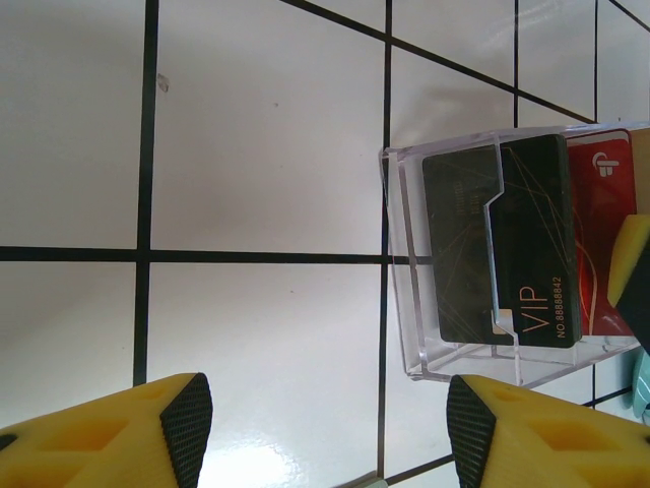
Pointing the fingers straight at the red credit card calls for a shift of 10.2 cm to the right and 1.4 cm up.
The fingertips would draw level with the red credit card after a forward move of 6.9 cm.
